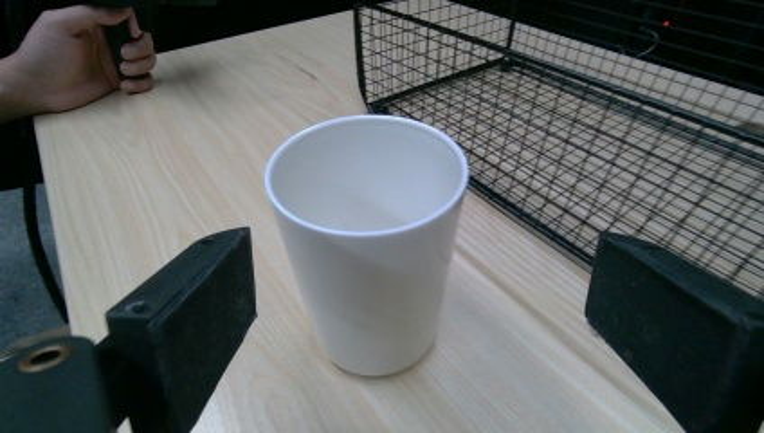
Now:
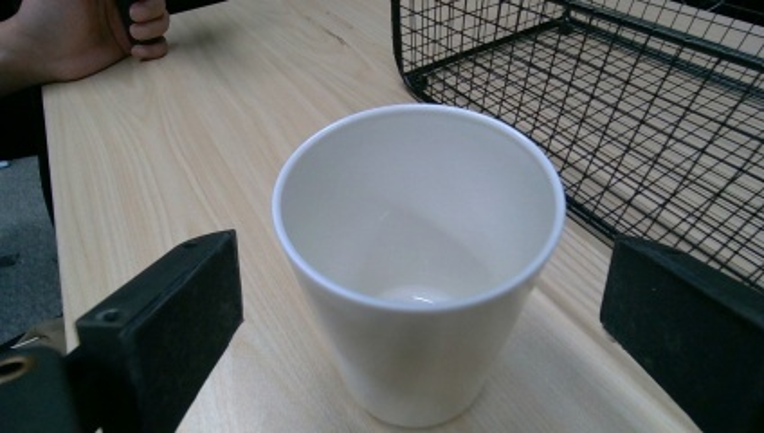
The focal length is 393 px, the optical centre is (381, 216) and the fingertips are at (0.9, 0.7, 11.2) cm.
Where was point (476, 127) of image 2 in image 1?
[416, 132]
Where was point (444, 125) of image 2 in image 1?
[392, 131]
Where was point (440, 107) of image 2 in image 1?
[389, 117]
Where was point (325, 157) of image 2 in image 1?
[302, 153]
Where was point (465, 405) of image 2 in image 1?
[417, 356]
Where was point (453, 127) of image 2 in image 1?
[398, 133]
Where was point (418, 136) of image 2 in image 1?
[373, 139]
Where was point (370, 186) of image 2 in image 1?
[337, 180]
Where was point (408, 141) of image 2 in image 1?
[365, 143]
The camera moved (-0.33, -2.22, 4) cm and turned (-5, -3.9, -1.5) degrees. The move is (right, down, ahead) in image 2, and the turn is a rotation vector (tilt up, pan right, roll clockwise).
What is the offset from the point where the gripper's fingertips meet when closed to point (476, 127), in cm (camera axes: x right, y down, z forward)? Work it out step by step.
Match in image 1: (416, 132)
Lens distortion: small
Without the rotation = (416, 132) rotated by (5, 3.9, 1.5) degrees = (447, 96)
Disparity in y = 96 - 127 = -31 px
Pixels from centre = 96 - 216 = -120 px
Depth = (focal length * move down - pixels from centre * move ahead) / disparity = (393 * (-2.22) - (-120) * 4) / (-31) = (-872.46 - (-480)) / (-31) = -392.46 / (-31) = 12.7 cm
Right of the camera = (x - centre x) * depth / focal length = (476 - 381) * 12.7 / 393 = 3.1 cm
Down from the camera = (y - centre y) * depth / focal length = (127 - 216) * 12.7 / 393 = -2.9 cm
From the fingertips = (right, down, depth) - fingertips = (3.1, -2.9, 12.7) - (0.9, 0.7, 11.2) = (2.2, -3.6, 1.5) cm
Between the fingers? no
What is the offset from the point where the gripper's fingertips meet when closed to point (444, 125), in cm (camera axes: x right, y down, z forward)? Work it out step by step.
Match in image 1: (392, 131)
Lens distortion: small
Without the rotation = (392, 131) rotated by (5, 3.9, 1.5) degrees = (422, 95)
Disparity in y = 95 - 125 = -30 px
Pixels from centre = 95 - 216 = -121 px
Depth = (focal length * move down - pixels from centre * move ahead) / disparity = (393 * (-2.22) - (-121) * 4) / (-30) = (-872.46 - (-484)) / (-30) = -388.46 / (-30) = 12.9 cm
Right of the camera = (x - centre x) * depth / focal length = (444 - 381) * 12.9 / 393 = 2.1 cm
Down from the camera = (y - centre y) * depth / focal length = (125 - 216) * 12.9 / 393 = -3.0 cm
From the fingertips = (right, down, depth) - fingertips = (2.1, -3.0, 12.9) - (0.9, 0.7, 11.2) = (1.2, -3.7, 1.7) cm
Between the fingers? no
